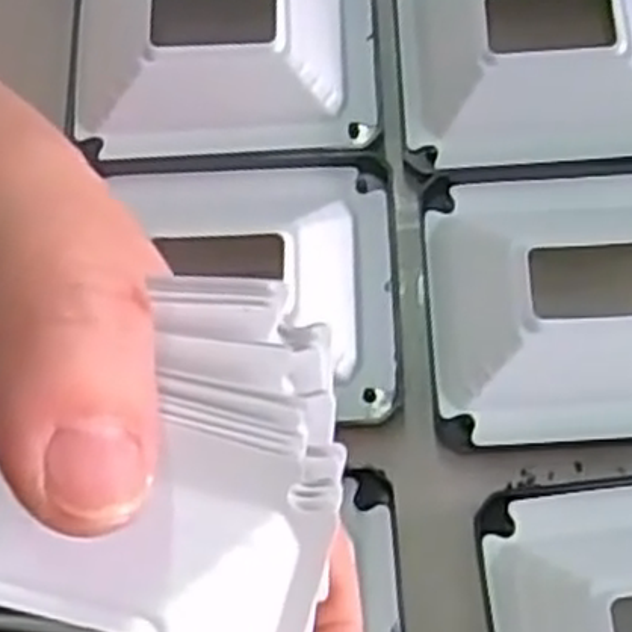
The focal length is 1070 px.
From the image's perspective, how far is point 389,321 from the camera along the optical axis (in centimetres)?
25.1

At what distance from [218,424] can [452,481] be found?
0.344 ft

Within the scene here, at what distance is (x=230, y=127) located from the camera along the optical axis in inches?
10.54

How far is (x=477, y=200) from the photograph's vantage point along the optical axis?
0.260m

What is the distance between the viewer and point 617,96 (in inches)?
10.08

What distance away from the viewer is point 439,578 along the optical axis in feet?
0.754

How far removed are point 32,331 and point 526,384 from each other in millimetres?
135

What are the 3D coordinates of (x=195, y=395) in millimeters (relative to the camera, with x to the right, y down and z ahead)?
(-16, 11, 148)

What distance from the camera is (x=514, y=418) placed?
0.240 m

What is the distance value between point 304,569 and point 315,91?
14.8 centimetres

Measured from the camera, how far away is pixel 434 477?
0.782ft

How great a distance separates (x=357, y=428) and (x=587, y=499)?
5.2cm

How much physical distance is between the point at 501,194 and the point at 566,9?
0.164 ft

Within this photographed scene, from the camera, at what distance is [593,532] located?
23.0 centimetres

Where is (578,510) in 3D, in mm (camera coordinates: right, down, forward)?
(57, 42, 232)

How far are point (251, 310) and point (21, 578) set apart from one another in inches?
1.82

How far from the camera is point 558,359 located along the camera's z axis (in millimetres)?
236

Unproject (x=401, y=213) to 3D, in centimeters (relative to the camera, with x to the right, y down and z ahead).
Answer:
(2.1, -2.5, 26.4)
